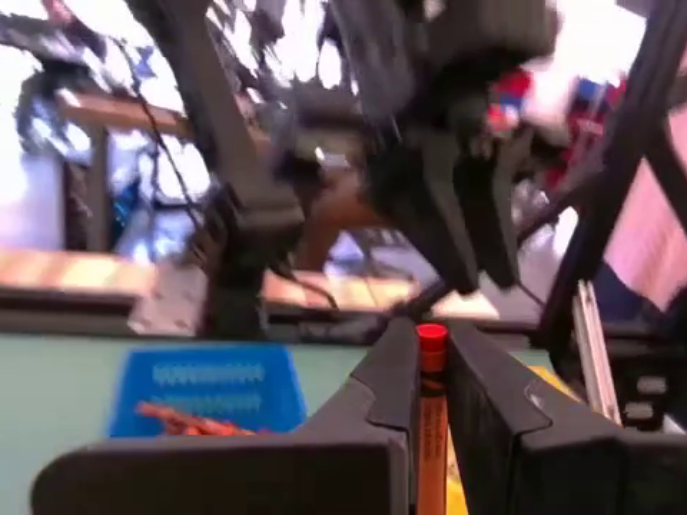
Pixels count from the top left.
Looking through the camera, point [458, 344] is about 3.4 in away.
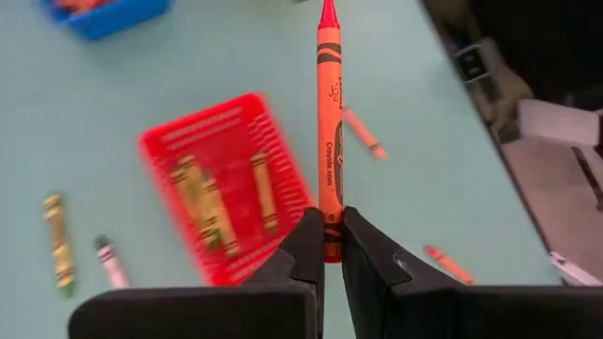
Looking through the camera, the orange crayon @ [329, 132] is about 4.0 in away.
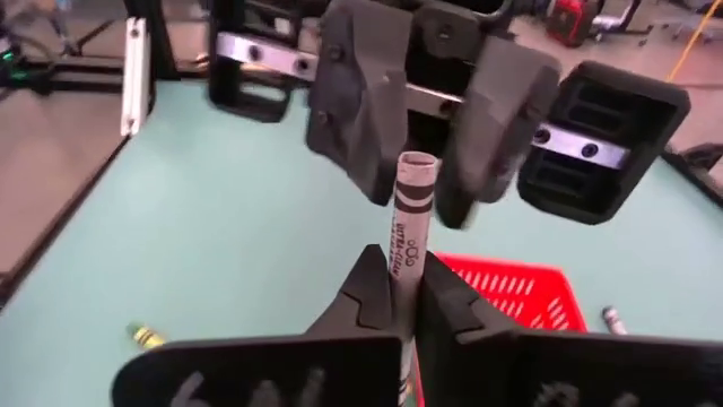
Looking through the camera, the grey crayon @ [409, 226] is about 3.2 in away.
